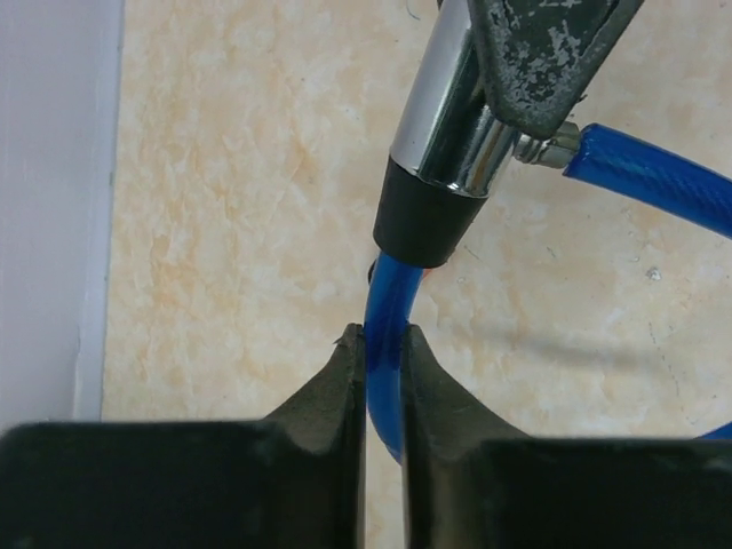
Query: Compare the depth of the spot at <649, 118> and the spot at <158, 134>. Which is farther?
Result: the spot at <158, 134>
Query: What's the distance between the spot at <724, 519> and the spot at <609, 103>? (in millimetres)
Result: 341 millimeters
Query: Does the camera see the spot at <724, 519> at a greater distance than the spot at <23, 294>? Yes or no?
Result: no
